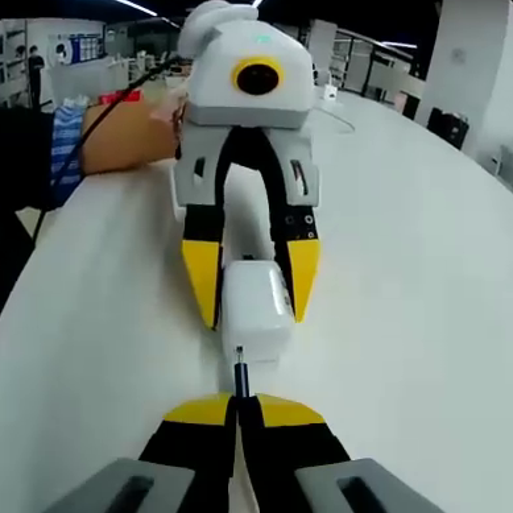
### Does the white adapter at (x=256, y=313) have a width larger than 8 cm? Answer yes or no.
no

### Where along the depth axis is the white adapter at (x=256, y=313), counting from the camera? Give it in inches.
approx. 5.5 in

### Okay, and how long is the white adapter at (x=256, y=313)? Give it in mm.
approx. 56 mm

